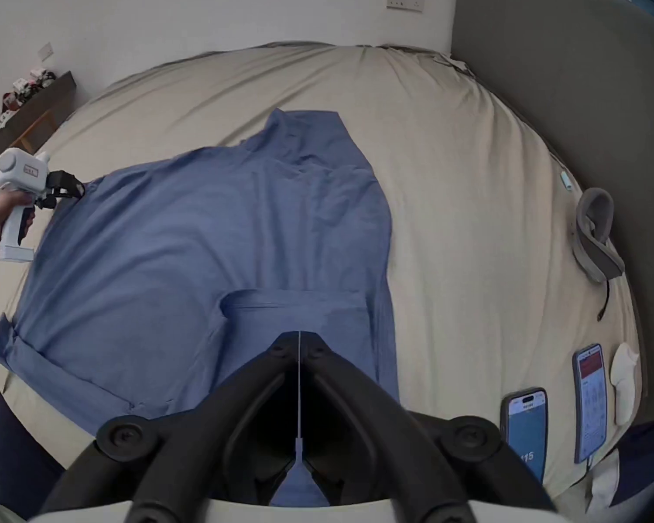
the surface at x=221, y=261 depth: 27.2 centimeters
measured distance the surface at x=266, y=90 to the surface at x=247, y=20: 70.7 centimeters
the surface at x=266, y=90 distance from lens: 52.7 centimeters
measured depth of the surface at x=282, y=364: 8.6 centimeters
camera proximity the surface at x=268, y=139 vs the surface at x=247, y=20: The surface at x=268, y=139
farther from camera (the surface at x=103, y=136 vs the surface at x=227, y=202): The surface at x=103, y=136
